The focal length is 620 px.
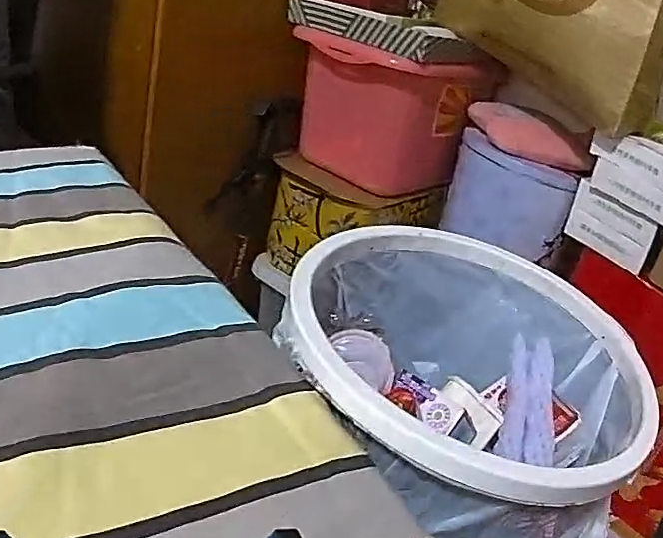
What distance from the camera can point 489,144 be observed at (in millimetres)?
832

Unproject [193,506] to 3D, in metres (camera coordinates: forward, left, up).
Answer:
(0.218, 0.051, -0.091)

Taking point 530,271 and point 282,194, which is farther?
point 282,194

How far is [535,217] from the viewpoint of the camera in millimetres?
811

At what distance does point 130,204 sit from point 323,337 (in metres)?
0.21

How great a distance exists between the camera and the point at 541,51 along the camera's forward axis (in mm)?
704

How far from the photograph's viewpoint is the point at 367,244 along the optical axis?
43.3 centimetres

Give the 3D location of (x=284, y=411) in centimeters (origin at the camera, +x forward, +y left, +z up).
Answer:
(28.2, 2.1, -6.6)

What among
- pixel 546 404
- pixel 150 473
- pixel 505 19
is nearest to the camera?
pixel 150 473

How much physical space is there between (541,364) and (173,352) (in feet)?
0.75

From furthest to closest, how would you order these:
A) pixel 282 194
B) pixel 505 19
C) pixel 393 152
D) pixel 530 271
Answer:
pixel 282 194 > pixel 393 152 > pixel 505 19 > pixel 530 271

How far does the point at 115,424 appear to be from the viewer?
244 millimetres

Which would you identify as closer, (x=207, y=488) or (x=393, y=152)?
(x=207, y=488)

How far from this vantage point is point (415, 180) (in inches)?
35.36

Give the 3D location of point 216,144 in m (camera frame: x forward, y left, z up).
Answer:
(0.855, 0.156, 0.179)

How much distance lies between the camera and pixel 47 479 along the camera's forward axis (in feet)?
0.68

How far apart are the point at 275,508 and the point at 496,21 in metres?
0.70

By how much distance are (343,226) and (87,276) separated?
565 mm

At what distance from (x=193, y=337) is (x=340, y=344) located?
0.09 meters

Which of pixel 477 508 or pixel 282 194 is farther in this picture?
pixel 282 194

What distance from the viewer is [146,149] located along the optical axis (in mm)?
768

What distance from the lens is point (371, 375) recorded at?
1.122 ft

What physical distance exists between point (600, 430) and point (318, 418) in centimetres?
21.5
